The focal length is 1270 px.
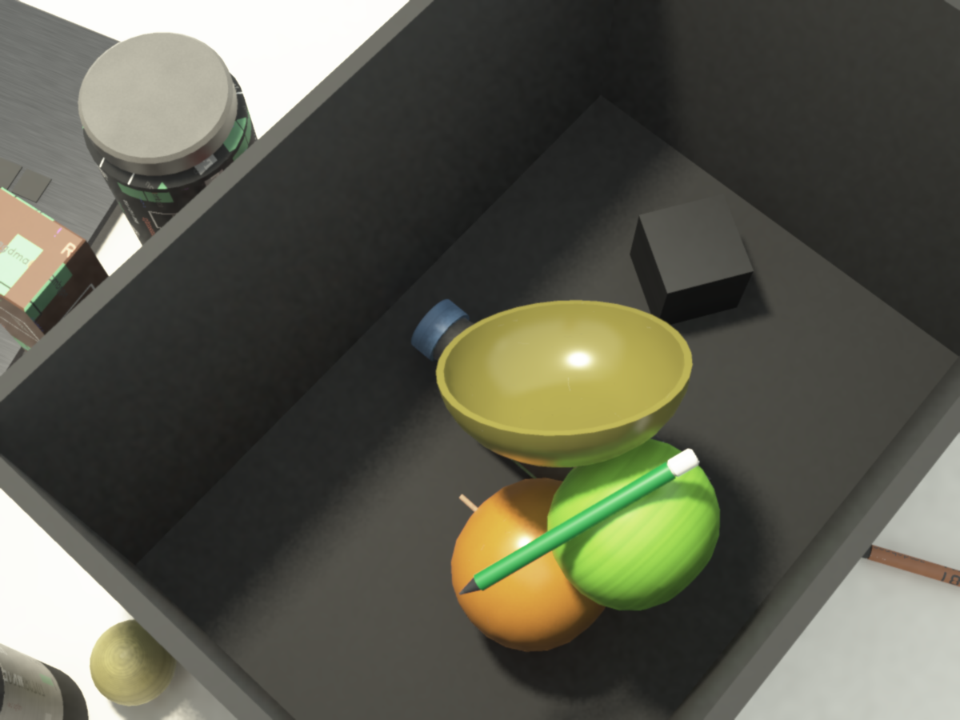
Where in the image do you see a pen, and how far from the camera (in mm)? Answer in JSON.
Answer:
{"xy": [582, 522], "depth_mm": 488}

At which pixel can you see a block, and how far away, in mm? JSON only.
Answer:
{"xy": [690, 260], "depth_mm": 644}

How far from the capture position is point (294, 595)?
62.9 centimetres

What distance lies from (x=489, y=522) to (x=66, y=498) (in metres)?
0.18

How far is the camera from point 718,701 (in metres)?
0.40

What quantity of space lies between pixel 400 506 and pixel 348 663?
0.268ft

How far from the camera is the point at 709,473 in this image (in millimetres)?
651

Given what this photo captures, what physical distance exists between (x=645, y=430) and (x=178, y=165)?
0.26 metres

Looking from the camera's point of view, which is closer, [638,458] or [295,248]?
[638,458]

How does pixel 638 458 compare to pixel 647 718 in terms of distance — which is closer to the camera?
pixel 638 458

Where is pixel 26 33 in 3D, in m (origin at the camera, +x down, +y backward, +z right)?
(-0.190, -0.741, -0.264)

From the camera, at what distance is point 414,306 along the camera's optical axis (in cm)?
68.6

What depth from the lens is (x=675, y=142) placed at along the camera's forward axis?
0.71 m

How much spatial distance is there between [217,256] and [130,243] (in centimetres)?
23.2

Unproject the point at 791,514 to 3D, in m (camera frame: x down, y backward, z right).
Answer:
(0.078, -0.643, 0.158)

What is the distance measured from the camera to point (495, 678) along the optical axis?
0.61 m

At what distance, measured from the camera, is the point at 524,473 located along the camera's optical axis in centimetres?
65.2

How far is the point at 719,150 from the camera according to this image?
2.260ft

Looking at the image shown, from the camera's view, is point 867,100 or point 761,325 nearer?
point 867,100
